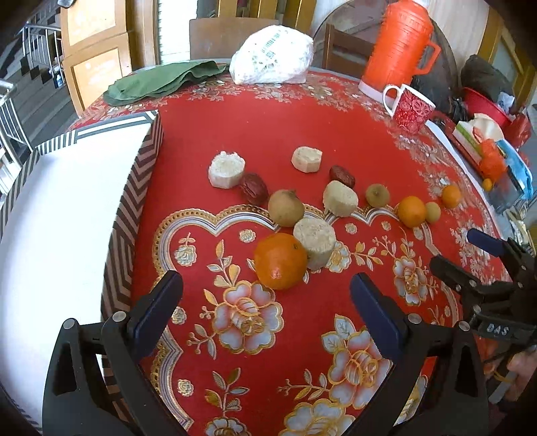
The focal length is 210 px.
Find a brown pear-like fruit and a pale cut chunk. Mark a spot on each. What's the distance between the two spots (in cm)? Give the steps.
Brown pear-like fruit: at (286, 208), depth ≈ 15.0 cm
Pale cut chunk: at (315, 241), depth ≈ 13.8 cm
Difference across the image ≈ 3.0 cm
Depth difference = 15.0 - 13.8 = 1.2 cm
Distance = √(difference across the image² + depth difference²) = √(3.0² + 1.2²) = 3.2 cm
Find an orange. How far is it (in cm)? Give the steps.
Location: (280, 261)
Edge pixels: (276, 232), (285, 289)
Size in pixels = √((285 - 276)² + (289 - 232)²) = 58 px
Actual size ≈ 3.5 cm
Distance = focal length · actual size / size in pixels = 210 · 3.5 / 58 = 12.7 cm
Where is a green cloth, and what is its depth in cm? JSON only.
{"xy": [161, 80], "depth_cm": 27.3}
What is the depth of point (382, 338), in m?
0.068
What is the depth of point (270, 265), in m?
0.118
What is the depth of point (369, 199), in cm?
18.3
